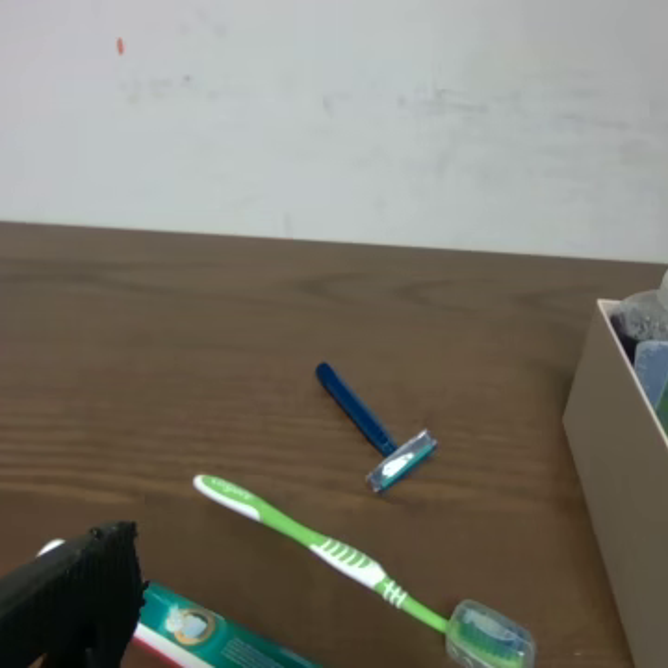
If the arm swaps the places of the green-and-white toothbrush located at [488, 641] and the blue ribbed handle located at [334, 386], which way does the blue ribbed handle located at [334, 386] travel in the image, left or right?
right
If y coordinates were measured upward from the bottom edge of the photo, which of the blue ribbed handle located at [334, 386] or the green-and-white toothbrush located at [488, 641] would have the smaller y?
the green-and-white toothbrush
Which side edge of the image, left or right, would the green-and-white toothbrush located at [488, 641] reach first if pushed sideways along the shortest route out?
right
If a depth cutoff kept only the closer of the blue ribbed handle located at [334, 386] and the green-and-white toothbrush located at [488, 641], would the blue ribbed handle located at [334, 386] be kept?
no
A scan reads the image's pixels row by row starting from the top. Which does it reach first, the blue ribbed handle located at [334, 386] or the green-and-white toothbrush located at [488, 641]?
the blue ribbed handle
